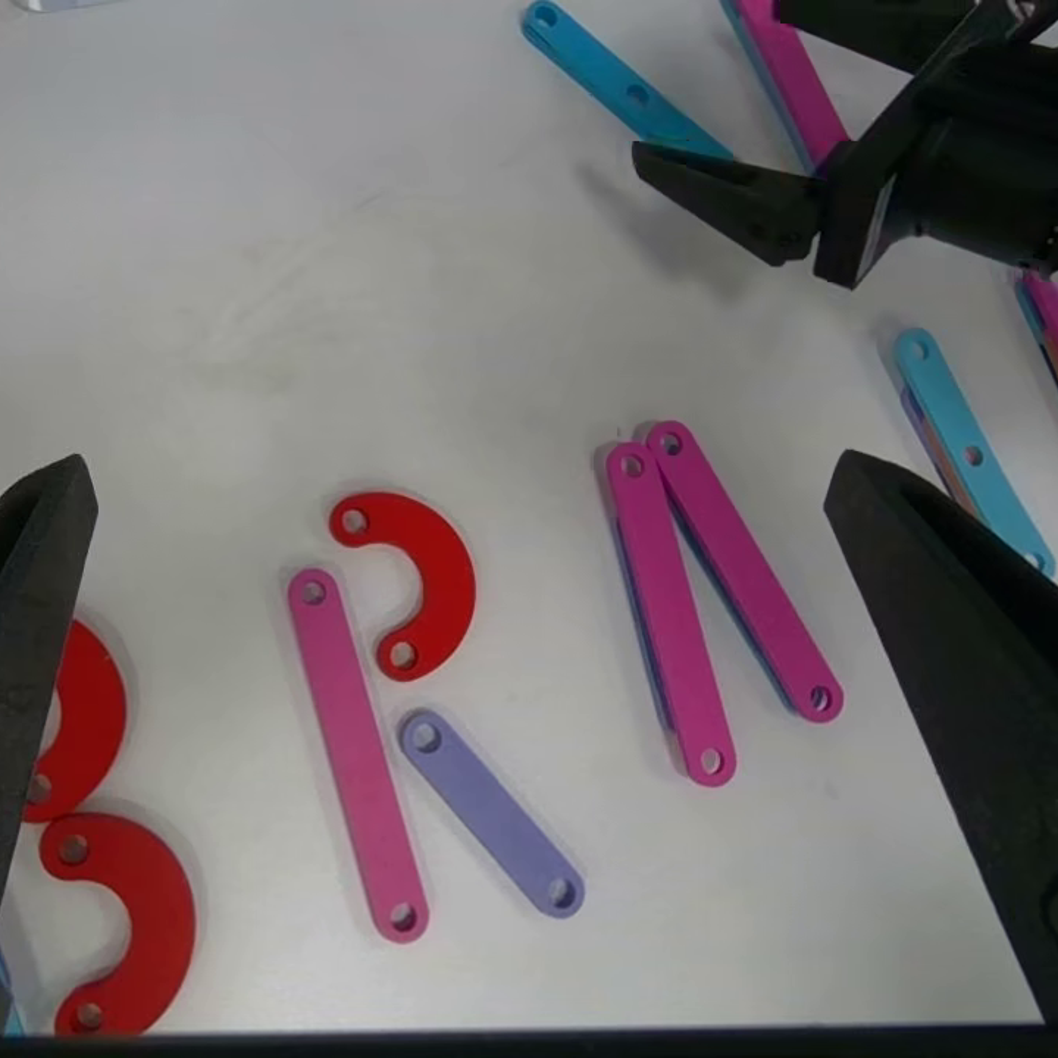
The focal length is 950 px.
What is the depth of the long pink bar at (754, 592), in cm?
36.0
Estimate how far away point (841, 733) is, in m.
0.368
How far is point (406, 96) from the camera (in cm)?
38.8
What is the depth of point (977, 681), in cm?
9.3
